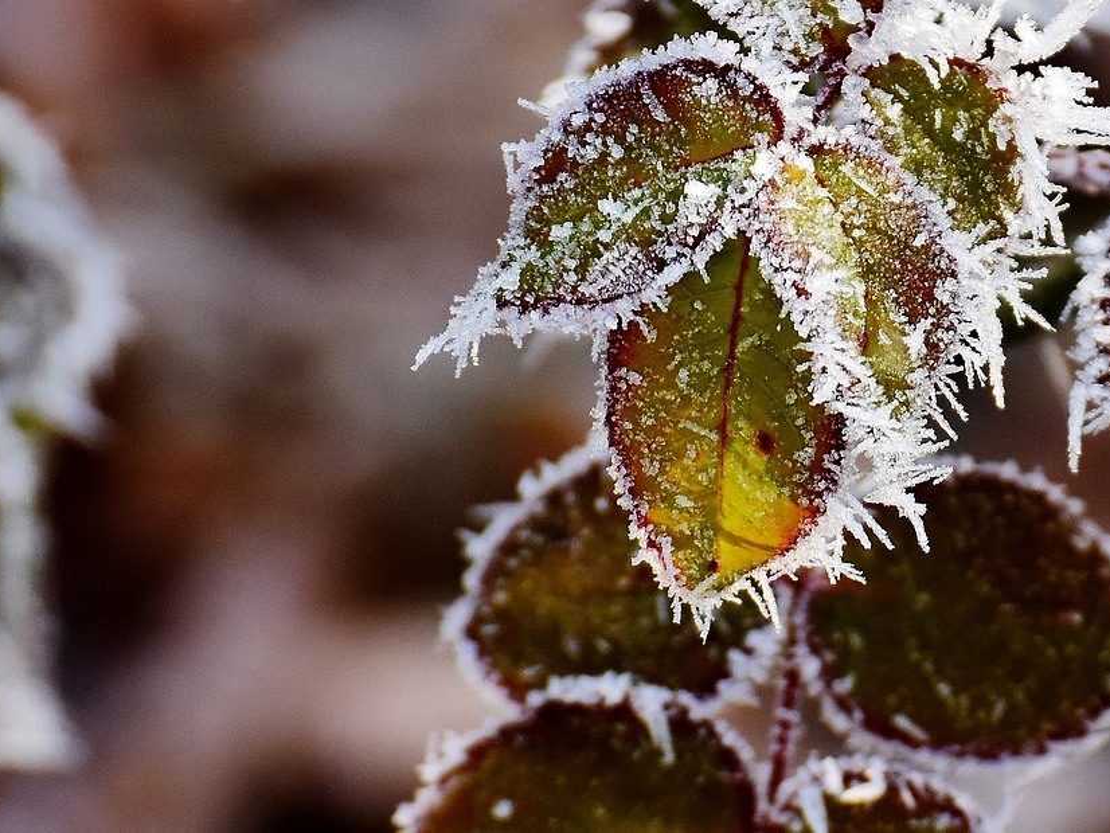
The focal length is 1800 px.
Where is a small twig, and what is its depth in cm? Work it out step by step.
Pixel: (786, 708)
Edge pixels: (776, 802), (798, 587)
Apparent size = sqrt((798 - 776)^2 + (802 - 587)^2) = 216 px
Real size: about 1.7 cm
Distance from the camera = focal length * real size / apparent size = 1800 * 1.7 / 216 = 14.2 cm
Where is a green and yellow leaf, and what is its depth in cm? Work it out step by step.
Pixel: (722, 433)
Edge pixels: (707, 264), (738, 591)
Apparent size = sqrt((738 - 707)^2 + (591 - 264)^2) = 328 px
Real size: about 2.1 cm
Distance from the camera = focal length * real size / apparent size = 1800 * 2.1 / 328 = 11.5 cm
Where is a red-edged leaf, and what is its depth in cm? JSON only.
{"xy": [981, 626], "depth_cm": 13.9}
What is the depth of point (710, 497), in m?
0.12
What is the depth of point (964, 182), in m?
0.12
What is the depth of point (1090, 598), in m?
0.14
